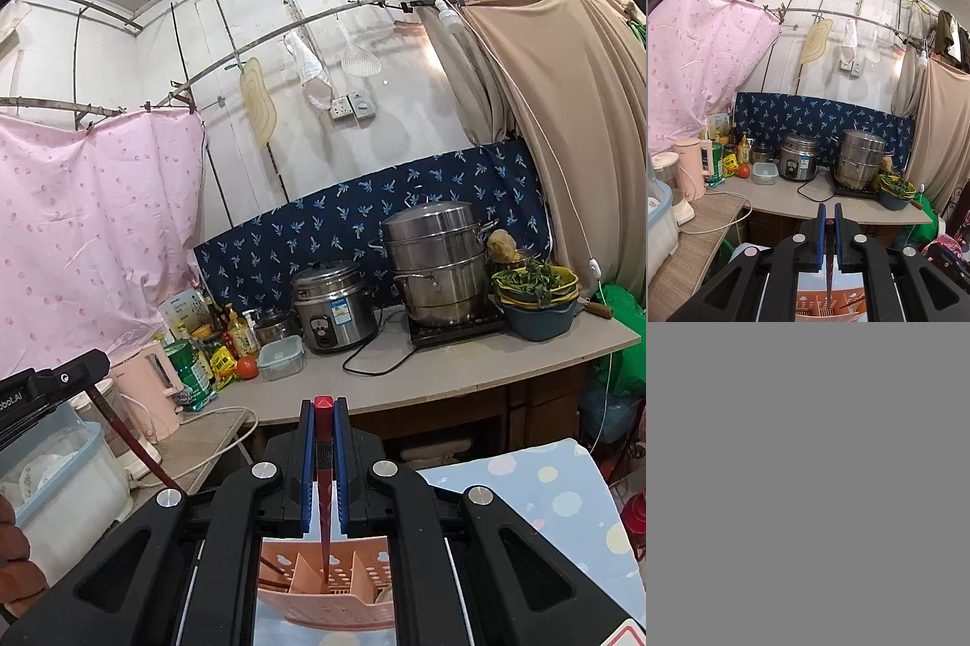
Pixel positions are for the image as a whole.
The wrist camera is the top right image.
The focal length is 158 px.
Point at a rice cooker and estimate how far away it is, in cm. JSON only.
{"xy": [799, 160], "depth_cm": 88.5}
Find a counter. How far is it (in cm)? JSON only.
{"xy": [783, 197], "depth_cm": 75.5}
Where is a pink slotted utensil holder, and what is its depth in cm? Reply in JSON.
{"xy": [809, 301], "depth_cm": 25.9}
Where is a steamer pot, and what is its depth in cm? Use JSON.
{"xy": [860, 159], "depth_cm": 84.2}
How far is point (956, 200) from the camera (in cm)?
110.4
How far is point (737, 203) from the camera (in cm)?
56.8
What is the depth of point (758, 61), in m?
0.932
